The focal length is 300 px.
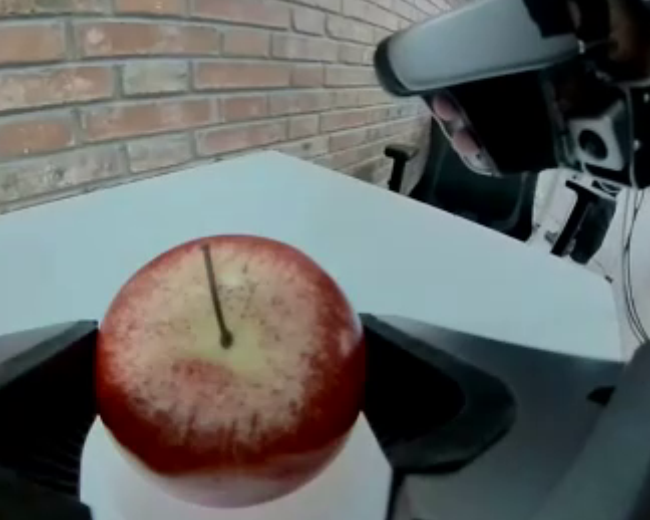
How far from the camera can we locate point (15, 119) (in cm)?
20.0

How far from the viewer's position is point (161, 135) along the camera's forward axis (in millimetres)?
373

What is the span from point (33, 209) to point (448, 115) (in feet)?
1.444

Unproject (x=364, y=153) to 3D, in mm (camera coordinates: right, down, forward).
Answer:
(133, -325, 934)

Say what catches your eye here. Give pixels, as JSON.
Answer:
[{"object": "red apple", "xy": [229, 362]}]

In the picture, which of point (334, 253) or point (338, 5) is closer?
point (334, 253)

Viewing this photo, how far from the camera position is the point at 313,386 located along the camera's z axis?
78 mm

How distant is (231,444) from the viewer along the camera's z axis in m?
0.068

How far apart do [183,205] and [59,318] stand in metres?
0.209

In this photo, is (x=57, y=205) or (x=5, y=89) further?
(x=57, y=205)

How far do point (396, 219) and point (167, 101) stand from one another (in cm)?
36.0

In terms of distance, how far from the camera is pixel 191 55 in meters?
0.347

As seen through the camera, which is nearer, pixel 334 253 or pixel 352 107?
pixel 334 253

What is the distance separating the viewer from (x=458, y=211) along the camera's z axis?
1154mm

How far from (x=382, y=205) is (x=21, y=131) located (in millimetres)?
477

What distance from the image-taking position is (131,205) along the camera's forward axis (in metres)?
0.322

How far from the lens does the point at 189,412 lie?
0.218 feet

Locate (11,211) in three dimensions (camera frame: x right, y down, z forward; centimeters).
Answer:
(-38.0, -3.8, 24.3)
